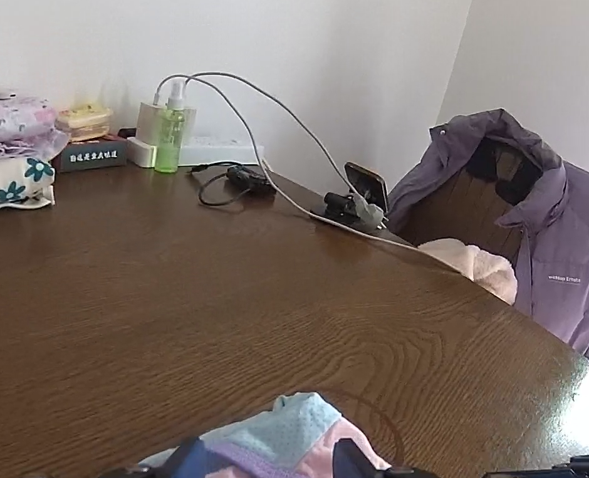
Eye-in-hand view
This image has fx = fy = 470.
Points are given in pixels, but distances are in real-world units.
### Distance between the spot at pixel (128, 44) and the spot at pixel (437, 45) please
845 mm.

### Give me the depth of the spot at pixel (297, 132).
961 mm.

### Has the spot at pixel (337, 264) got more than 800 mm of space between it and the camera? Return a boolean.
False

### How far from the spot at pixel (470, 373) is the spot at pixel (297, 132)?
714 mm.

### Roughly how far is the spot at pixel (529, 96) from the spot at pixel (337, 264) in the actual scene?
990 mm.

